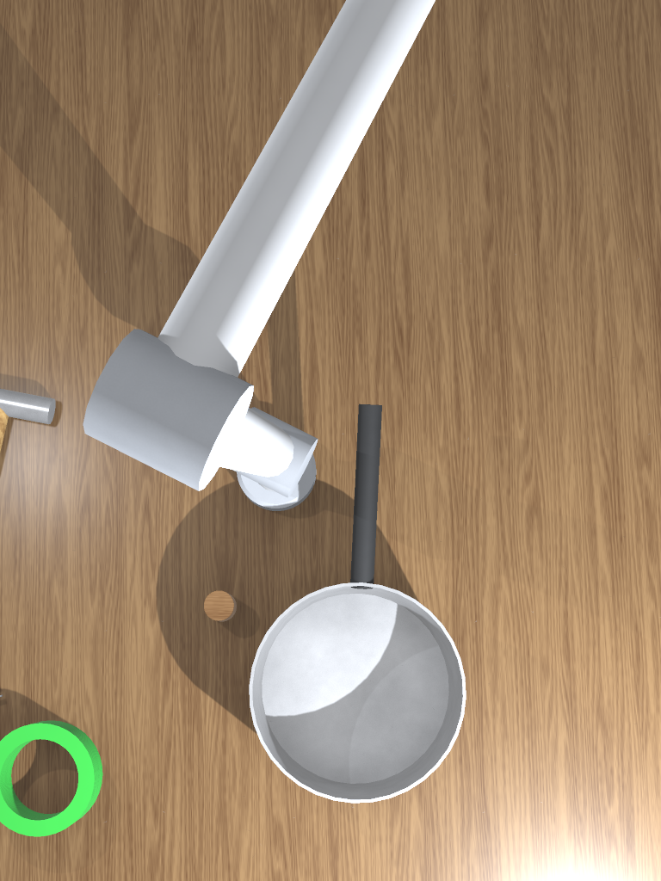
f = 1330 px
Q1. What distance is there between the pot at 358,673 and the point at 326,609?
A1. The distance is about 7cm.

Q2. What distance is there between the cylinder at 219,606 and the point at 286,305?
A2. The distance is about 32cm.

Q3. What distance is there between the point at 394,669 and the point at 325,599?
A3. The distance is about 10cm.

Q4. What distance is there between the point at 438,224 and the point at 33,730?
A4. The distance is about 66cm.

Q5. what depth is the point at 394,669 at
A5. It's roughly 134cm from the lens.

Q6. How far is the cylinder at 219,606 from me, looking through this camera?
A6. About 131cm from the camera.

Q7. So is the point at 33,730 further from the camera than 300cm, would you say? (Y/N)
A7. N

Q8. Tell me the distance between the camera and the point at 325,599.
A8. 135cm, roughly.

